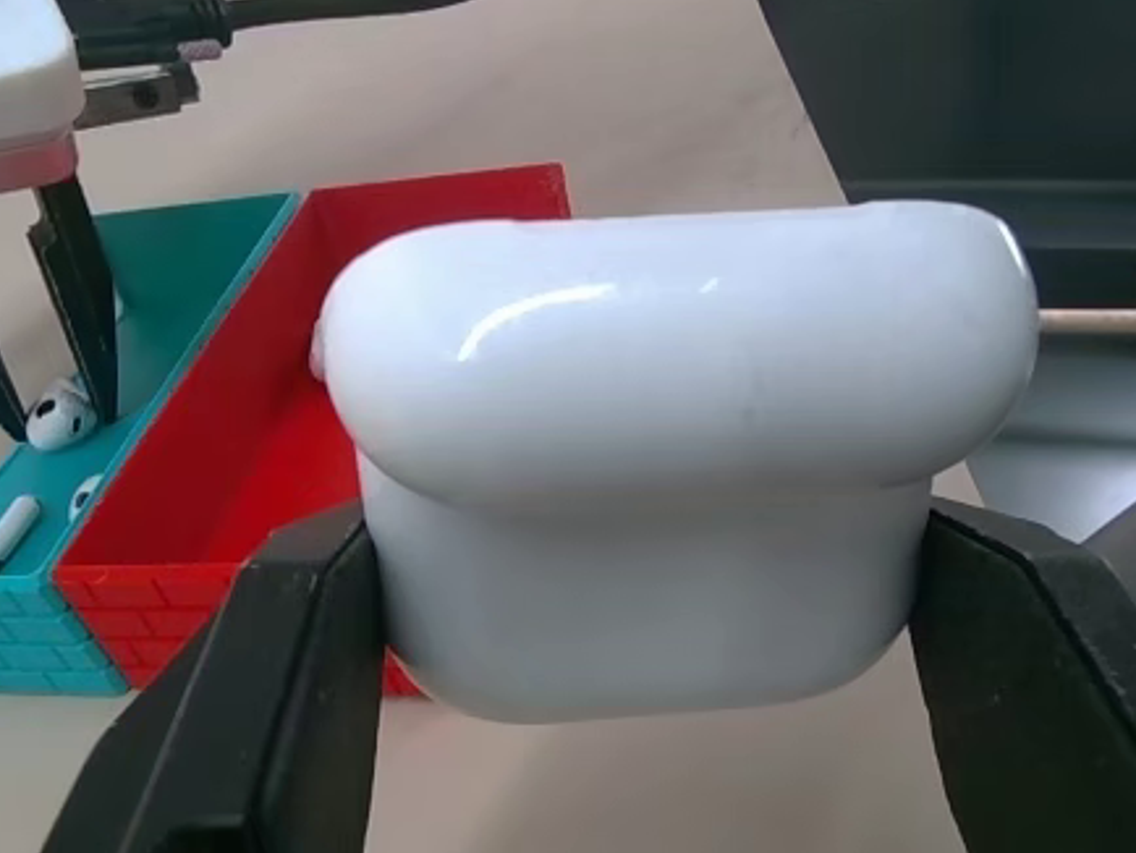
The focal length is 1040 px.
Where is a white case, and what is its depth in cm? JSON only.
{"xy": [663, 451], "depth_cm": 7.2}
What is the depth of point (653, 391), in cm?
7.0
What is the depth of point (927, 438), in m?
0.073
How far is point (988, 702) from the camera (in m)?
0.081
